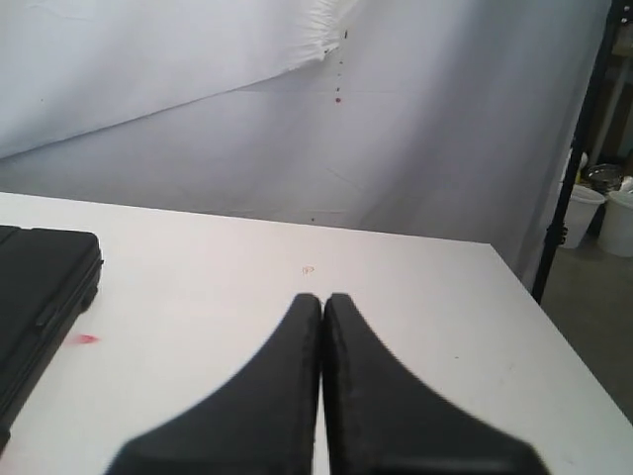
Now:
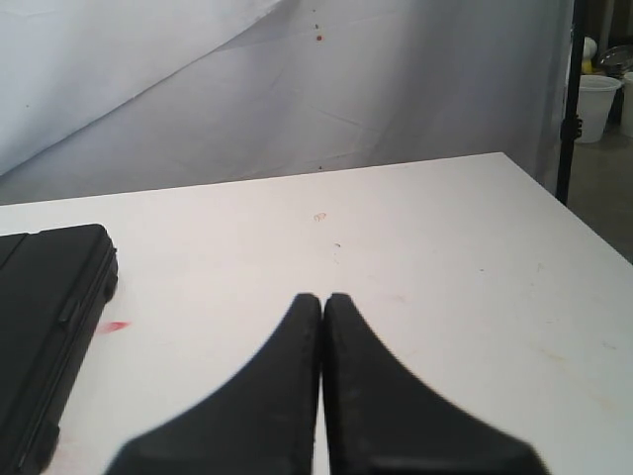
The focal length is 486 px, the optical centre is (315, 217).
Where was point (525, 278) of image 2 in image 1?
[498, 373]
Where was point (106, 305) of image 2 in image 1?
[79, 316]
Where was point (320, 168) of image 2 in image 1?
[312, 220]
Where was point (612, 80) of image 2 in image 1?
[597, 194]
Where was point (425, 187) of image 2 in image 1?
[414, 262]
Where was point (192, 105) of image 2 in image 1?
[203, 134]
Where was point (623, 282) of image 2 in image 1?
[590, 397]
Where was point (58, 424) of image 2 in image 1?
[10, 429]
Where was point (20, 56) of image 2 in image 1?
[48, 53]
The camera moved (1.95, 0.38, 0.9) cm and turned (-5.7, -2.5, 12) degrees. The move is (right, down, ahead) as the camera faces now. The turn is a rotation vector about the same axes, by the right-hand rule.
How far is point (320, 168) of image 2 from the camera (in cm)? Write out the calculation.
Match in image 1: (312, 220)
Lens distortion: small
Corrected for the turn = (312, 220) rotated by (5.7, 2.5, -12) degrees = (329, 170)
Parallax in x = 329 - 320 = 9 px, too small to triangulate
Estimated depth ≈ 104.5 cm
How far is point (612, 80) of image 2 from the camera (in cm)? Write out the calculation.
Match in image 1: (597, 194)
Lens distortion: small
Corrected for the turn = (597, 194) rotated by (5.7, 2.5, -12) degrees = (614, 81)
Parallax in x = 614 - 612 = 2 px, too small to triangulate
Estimated depth ≈ 302.7 cm
